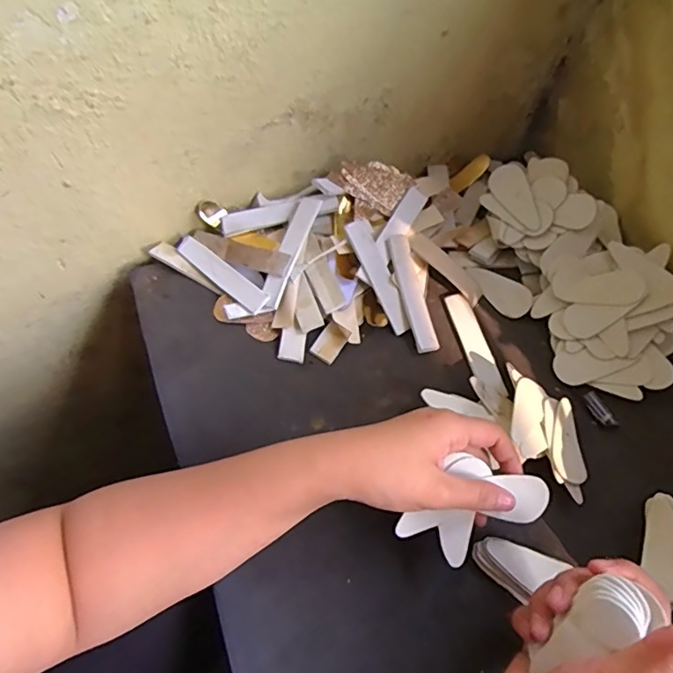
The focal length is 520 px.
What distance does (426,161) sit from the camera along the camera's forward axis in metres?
0.552

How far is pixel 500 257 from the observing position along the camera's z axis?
50.5cm

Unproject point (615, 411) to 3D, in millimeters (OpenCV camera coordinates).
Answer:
(232, 62, 424)

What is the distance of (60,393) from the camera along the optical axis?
635mm

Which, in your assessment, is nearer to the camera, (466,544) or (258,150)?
(466,544)

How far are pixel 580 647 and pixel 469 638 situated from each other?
3.55 inches

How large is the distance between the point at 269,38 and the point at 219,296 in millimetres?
205

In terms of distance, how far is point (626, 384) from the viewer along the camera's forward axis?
1.401ft

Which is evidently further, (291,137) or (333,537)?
(291,137)

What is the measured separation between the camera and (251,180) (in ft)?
1.591

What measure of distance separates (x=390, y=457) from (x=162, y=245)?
12.33 inches

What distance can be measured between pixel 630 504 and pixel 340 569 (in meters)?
0.223

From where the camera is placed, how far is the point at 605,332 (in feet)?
1.437

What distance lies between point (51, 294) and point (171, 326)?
0.472ft

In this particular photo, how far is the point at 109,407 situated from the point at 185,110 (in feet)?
1.433

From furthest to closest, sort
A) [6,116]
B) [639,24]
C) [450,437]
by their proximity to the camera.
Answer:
1. [639,24]
2. [6,116]
3. [450,437]

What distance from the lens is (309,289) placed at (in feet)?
1.493

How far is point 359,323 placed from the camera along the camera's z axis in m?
0.463

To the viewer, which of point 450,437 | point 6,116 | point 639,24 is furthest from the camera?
point 639,24

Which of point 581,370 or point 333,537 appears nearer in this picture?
point 333,537

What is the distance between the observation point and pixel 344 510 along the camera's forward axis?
0.365 meters

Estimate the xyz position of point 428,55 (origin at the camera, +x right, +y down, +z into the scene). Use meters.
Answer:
(0.080, -0.240, 0.452)

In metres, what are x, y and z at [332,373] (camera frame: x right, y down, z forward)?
(-0.003, 0.031, 0.437)
